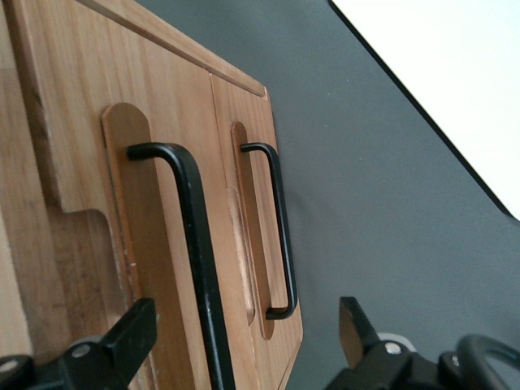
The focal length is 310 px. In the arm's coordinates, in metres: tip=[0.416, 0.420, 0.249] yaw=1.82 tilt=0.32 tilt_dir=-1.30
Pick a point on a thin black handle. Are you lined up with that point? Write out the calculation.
Thin black handle: pixel (275, 313)
Where the gripper would land: (322, 208)
Gap right in the image ≈ -0.027 m
Gap up in the image ≈ -0.081 m
Image right, in the arm's axes = (cos(yaw), sin(yaw)) = (cos(1.82), sin(1.82)) = (-0.247, 0.969)
Image up, in the arm's axes = (-sin(yaw), cos(yaw)) = (-0.969, -0.247)
Move = gap right × image right + gap up × image up = -0.027 × (-0.247, 0.969) + (-0.081) × (-0.969, -0.247) = (0.085, -0.006) m
Target = tip + move = (0.416, 0.420) + (0.085, -0.006) = (0.501, 0.414) m
Length of the move = √(0.085² + (-0.006)²) = 0.085 m
Lined up (within 0.02 m)? 0.085 ≥ 0.02, so no
